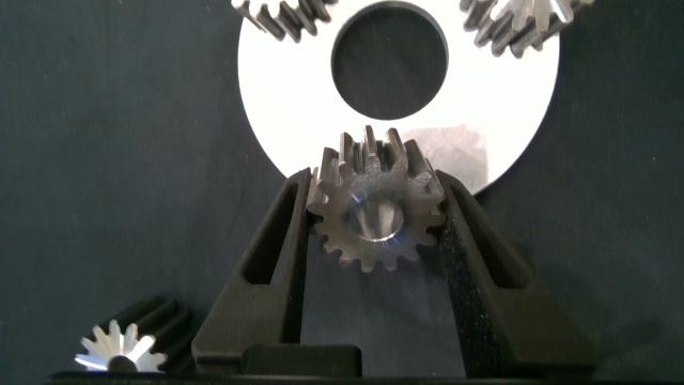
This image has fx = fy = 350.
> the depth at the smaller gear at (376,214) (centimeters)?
10.5 cm
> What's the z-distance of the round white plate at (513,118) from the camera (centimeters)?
14.7 cm
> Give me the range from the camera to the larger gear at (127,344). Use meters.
0.158 m
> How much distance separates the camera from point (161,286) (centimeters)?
18.7 cm
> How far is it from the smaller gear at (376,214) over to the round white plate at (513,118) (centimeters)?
8.5 cm
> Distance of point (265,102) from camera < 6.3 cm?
No
